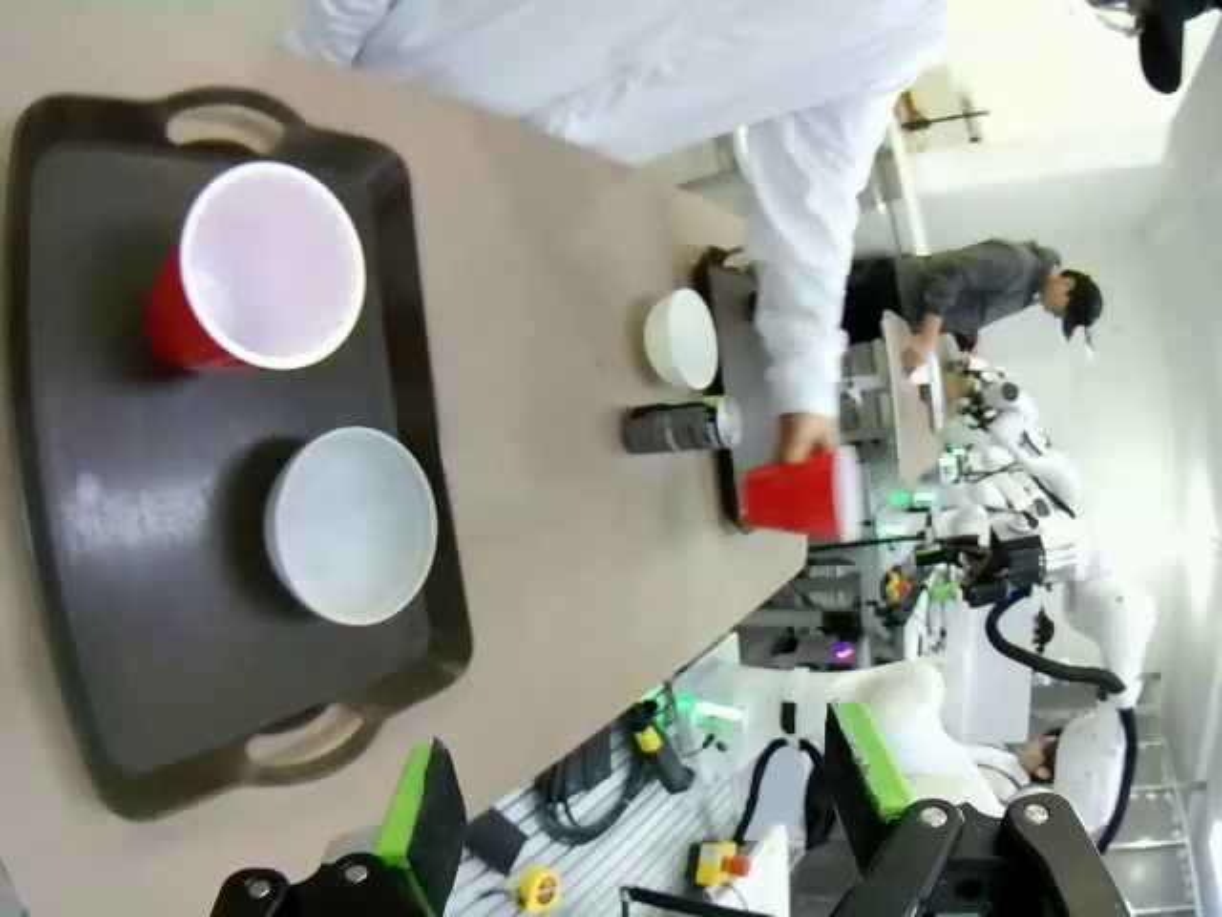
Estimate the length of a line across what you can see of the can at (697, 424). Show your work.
True size ≈ 11.7 cm
Edge pixels: (622, 427), (739, 423)
Size in pixels = √((739 - 622)² + (427 - 423)²) = 117 px
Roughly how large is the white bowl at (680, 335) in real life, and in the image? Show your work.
True size ≈ 10.9 cm
Edge pixels: (680, 289), (680, 386)
Size in pixels = 386 - 289 = 97 px
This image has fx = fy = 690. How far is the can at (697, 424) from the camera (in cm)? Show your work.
Distance from the camera = focal length × true size / size in pixels = 690 × 11.7 / 117 = 69.0 cm
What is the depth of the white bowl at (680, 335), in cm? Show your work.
Distance from the camera = focal length × true size / size in pixels = 690 × 10.9 / 97 = 77.5 cm
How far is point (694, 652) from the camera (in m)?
0.824
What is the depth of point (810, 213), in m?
0.710
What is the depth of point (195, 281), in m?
0.341
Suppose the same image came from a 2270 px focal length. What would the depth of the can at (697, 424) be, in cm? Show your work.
Distance from the camera = focal length × true size / size in pixels = 2270 × 11.7 / 117 = 227.0 cm
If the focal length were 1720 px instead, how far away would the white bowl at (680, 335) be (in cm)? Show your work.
Distance from the camera = focal length × true size / size in pixels = 1720 × 10.9 / 97 = 193.3 cm
